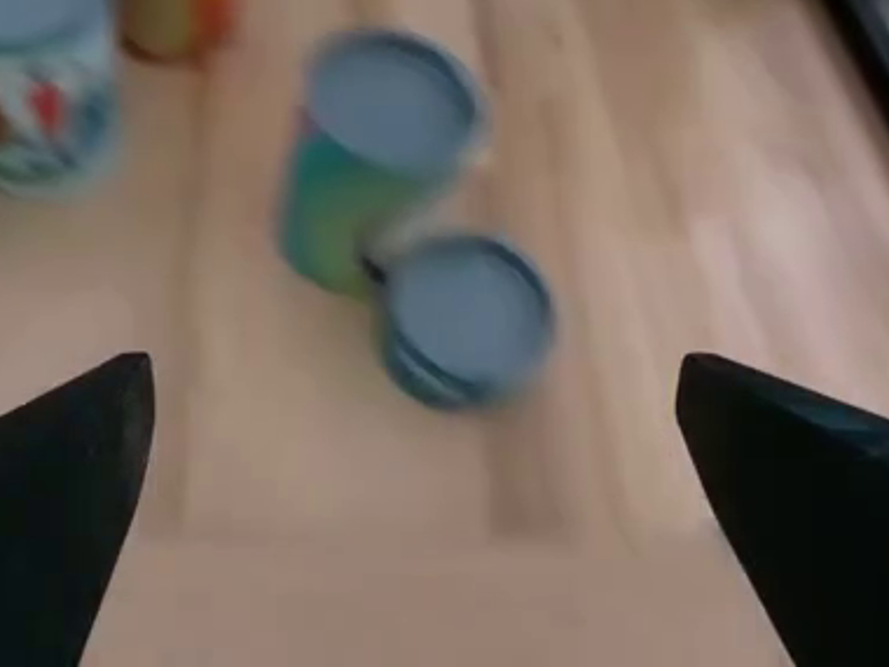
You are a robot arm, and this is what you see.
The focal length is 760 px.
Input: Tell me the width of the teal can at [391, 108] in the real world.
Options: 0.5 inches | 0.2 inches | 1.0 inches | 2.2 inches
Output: 2.2 inches
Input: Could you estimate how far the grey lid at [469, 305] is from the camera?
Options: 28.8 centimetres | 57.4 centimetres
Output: 28.8 centimetres
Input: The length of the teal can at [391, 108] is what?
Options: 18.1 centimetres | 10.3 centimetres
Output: 10.3 centimetres
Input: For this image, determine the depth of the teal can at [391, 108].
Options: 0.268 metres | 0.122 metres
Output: 0.268 metres
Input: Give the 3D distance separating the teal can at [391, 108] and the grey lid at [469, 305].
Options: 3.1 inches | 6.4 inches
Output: 3.1 inches
